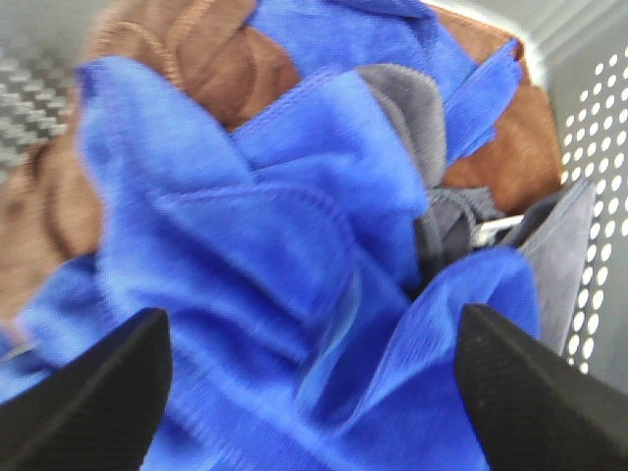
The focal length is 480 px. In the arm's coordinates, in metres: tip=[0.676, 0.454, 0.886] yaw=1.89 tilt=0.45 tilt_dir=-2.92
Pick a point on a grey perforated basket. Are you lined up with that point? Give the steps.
Grey perforated basket: pixel (599, 148)
Going straight down, the gripper lands at: (301, 315)
Gap right in the image: about 0.139 m
Gap up in the image: about 0.074 m
Image right, in the arm's axes = (cos(yaw), sin(yaw)) = (cos(1.89), sin(1.89)) = (-0.314, 0.949)
Image up, in the arm's axes = (-sin(yaw), cos(yaw)) = (-0.949, -0.314)
Move = gap right * image right + gap up * image up = 0.139 * (-0.314, 0.949) + 0.074 * (-0.949, -0.314) = (-0.114, 0.109) m
Target = tip + move = (0.676, 0.454) + (-0.114, 0.109) = (0.562, 0.563) m
Length of the move = sqrt((-0.114)^2 + 0.109^2) = 0.158 m
Lined up (within 0.02 m)? 0.158 >= 0.02, so no
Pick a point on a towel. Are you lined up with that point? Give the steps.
Towel: pixel (293, 246)
Going straight down, the gripper lands at: (301, 315)
Gap right in the image: about -0.004 m
Gap up in the image: about 0.024 m
Image right, in the arm's axes = (cos(yaw), sin(yaw)) = (cos(1.89), sin(1.89)) = (-0.314, 0.949)
Image up, in the arm's axes = (-sin(yaw), cos(yaw)) = (-0.949, -0.314)
Move = gap right * image right + gap up * image up = -0.004 * (-0.314, 0.949) + 0.024 * (-0.949, -0.314) = (-0.022, -0.011) m
Target = tip + move = (0.676, 0.454) + (-0.022, -0.011) = (0.654, 0.443) m
Length of the move = sqrt((-0.022)^2 + (-0.011)^2) = 0.025 m
Lined up (within 0.02 m)? 0.025 >= 0.02, so no
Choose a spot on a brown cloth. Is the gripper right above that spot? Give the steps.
Brown cloth: pixel (197, 49)
Going straight down, the gripper lands at: (301, 315)
Gap right in the image: about -0.049 m
Gap up in the image: about 0.118 m
Image right, in the arm's axes = (cos(yaw), sin(yaw)) = (cos(1.89), sin(1.89)) = (-0.314, 0.949)
Image up, in the arm's axes = (-sin(yaw), cos(yaw)) = (-0.949, -0.314)
Move = gap right * image right + gap up * image up = -0.049 * (-0.314, 0.949) + 0.118 * (-0.949, -0.314) = (-0.097, -0.084) m
Target = tip + move = (0.676, 0.454) + (-0.097, -0.084) = (0.579, 0.370) m
Length of the move = sqrt((-0.097)^2 + (-0.084)^2) = 0.128 m
Lined up (within 0.02 m)? 0.128 >= 0.02, so no
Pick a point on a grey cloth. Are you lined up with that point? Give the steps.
Grey cloth: pixel (417, 108)
Going straight down, the gripper lands at: (301, 315)
Gap right in the image: about 0.059 m
Gap up in the image: about 0.096 m
Image right, in the arm's axes = (cos(yaw), sin(yaw)) = (cos(1.89), sin(1.89)) = (-0.314, 0.949)
Image up, in the arm's axes = (-sin(yaw), cos(yaw)) = (-0.949, -0.314)
Move = gap right * image right + gap up * image up = 0.059 * (-0.314, 0.949) + 0.096 * (-0.949, -0.314) = (-0.110, 0.026) m
Target = tip + move = (0.676, 0.454) + (-0.110, 0.026) = (0.566, 0.480) m
Length of the move = sqrt((-0.110)^2 + 0.026^2) = 0.113 m
Lined up (within 0.02 m)? 0.113 >= 0.02, so no
